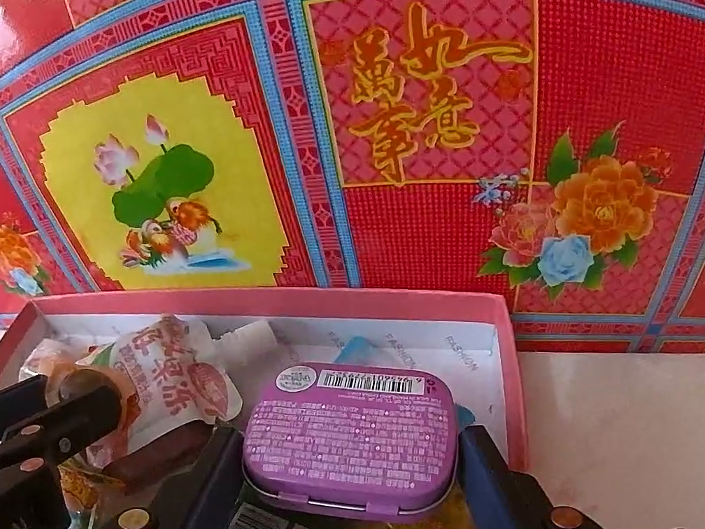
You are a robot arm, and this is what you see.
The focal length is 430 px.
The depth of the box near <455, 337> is 17.9 centimetres.
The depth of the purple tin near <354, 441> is 10.8 centimetres.
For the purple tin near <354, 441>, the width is 5.6 centimetres.
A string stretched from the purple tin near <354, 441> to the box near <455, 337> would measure 8.6 centimetres.
